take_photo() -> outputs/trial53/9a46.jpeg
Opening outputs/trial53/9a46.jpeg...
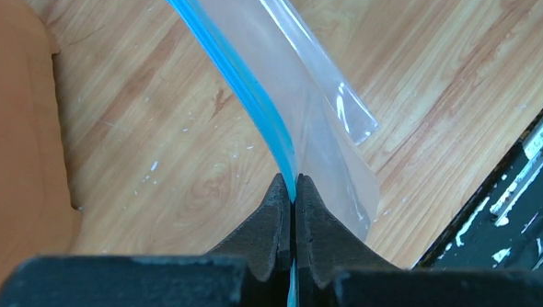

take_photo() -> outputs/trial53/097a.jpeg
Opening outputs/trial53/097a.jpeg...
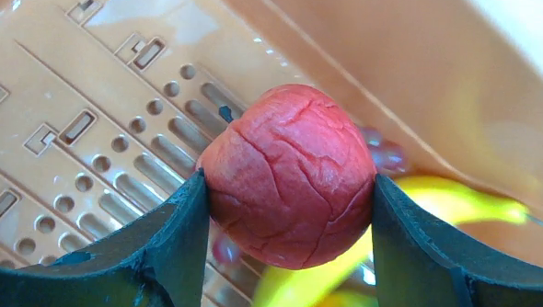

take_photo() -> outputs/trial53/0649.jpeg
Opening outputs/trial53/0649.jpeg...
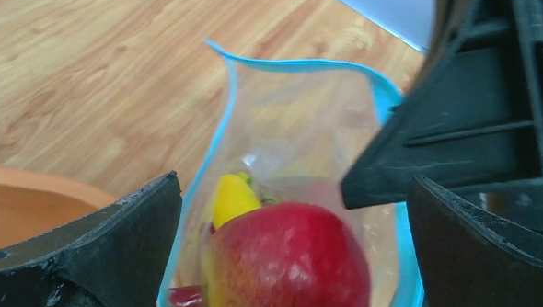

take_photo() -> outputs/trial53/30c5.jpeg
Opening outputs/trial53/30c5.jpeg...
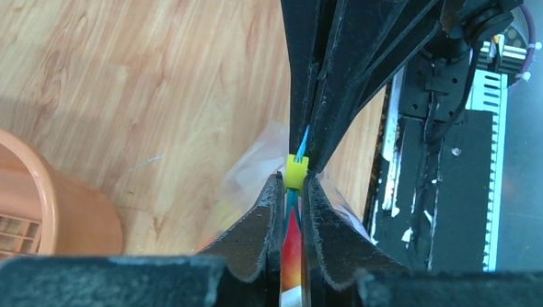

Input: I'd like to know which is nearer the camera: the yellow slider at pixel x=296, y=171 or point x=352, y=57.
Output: Going with point x=352, y=57.
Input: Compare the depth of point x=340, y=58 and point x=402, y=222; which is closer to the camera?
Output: It looks like point x=340, y=58 is nearer.
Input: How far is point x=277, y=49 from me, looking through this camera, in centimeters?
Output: Close to 45.5 centimeters.
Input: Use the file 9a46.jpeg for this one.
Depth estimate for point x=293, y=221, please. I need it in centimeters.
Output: Around 10.4 centimeters.
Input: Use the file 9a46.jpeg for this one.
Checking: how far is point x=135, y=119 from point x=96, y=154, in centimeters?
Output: 4.4 centimeters or so.
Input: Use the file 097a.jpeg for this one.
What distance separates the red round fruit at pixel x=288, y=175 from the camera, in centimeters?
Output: 11.9 centimeters from the camera.
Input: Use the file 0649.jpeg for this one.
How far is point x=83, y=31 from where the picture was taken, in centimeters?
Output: 42.7 centimeters or so.
